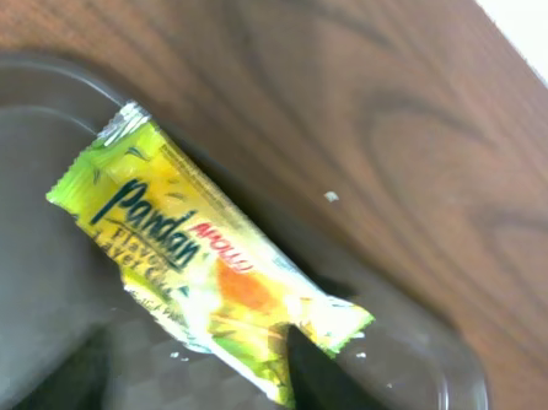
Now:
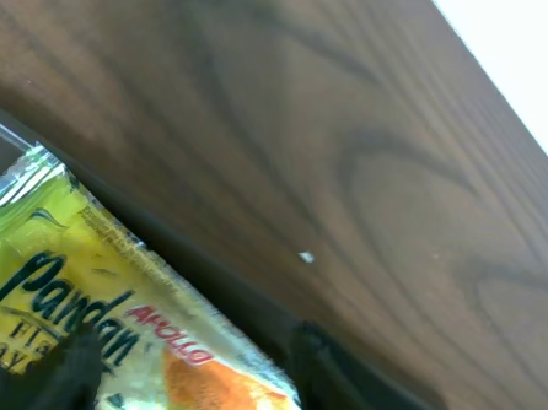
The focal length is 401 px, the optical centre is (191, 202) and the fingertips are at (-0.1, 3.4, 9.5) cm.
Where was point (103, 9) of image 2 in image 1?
[168, 1]
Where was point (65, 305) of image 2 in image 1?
[148, 219]
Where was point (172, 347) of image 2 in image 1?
[224, 257]
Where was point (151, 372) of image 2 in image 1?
[209, 274]
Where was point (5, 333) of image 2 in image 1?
[109, 235]
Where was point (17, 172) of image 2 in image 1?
[118, 121]
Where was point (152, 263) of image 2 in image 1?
[210, 188]
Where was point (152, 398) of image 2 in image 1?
[210, 293]
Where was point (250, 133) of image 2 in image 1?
[283, 95]
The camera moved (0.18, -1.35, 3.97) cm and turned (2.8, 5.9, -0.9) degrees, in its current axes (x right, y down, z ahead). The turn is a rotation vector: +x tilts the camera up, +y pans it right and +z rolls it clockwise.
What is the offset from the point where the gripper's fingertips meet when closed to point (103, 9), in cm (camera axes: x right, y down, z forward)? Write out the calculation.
In image 1: (168, 1)
Lens distortion: small
Without the rotation = (168, 1) rotated by (-2.8, -5.9, 0.9) degrees = (130, 22)
Disparity in x = 130 - 103 = 27 px
Pixels from centre = 130 - 191 = -61 px
Depth = (focal length × move right - pixels from centre × move ahead) / disparity = (401 × 0.18 - (-61) × 3.97) / 27 = (72.18 - (-242.17)) / 27 = 314.35 / 27 = 11.6 cm
Right of the camera = (x - centre x) × depth / focal length = (103 - 191) × 11.6 / 401 = -2.5 cm
Down from the camera = (y - centre y) × depth / focal length = (9 - 202) × 11.6 / 401 = -5.6 cm
From the fingertips = (right, down, depth) - fingertips = (-2.5, -5.6, 11.6) - (-0.1, 3.4, 9.5) = (-2.4, -9.0, 2.1) cm
Would the fingertips close on that exact spot? no
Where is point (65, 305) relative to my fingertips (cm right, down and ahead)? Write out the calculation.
In image 1: (148, 219)
Lens distortion: small
Without the rotation = (148, 219) rotated by (-2.8, -5.9, 0.9) degrees = (105, 238)
Disparity in y = 238 - 305 = -67 px
Pixels from centre = 238 - 202 = 36 px
Depth = (focal length × move down - pixels from centre × move ahead) / disparity = (401 × (-1.35) - 36 × 3.97) / (-67) = (-541.35 - 142.92) / (-67) = -684.27 / (-67) = 10.2 cm
Right of the camera = (x - centre x) × depth / focal length = (65 - 191) × 10.2 / 401 = -3.2 cm
Down from the camera = (y - centre y) × depth / focal length = (305 - 202) × 10.2 / 401 = 2.6 cm
From the fingertips = (right, down, depth) - fingertips = (-3.2, 2.6, 10.2) - (-0.1, 3.4, 9.5) = (-3.1, -0.8, 0.7) cm
Would the fingertips close on that exact spot? maybe
